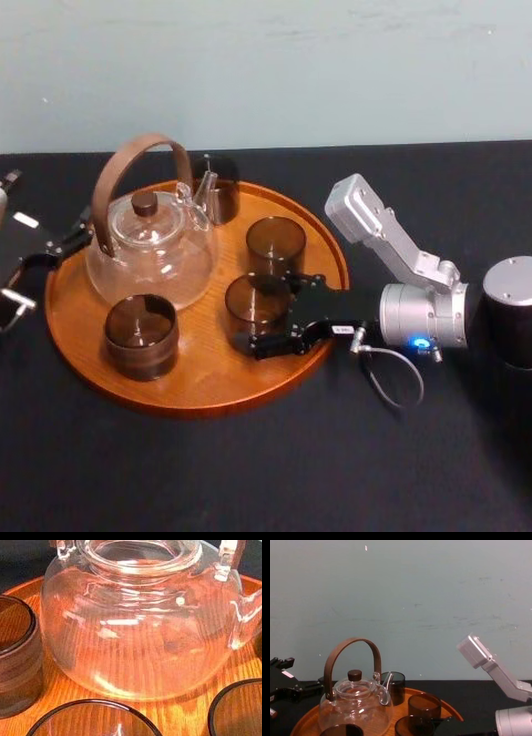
Please tell me the depth of the surface at (181, 624) as seen from the camera.
Approximately 8.5 inches
Please tell me the depth of the surface at (152, 725) as seen from the camera.
Approximately 6.9 inches
Please tell me the depth of the surface at (141, 702) as seen from the camera.
Approximately 9.7 inches
Please tell me the depth of the surface at (20, 568) as seen from the camera.
Approximately 15.6 inches
Please tell me the depth of the surface at (116, 655) as seen from the camera.
Approximately 8.6 inches
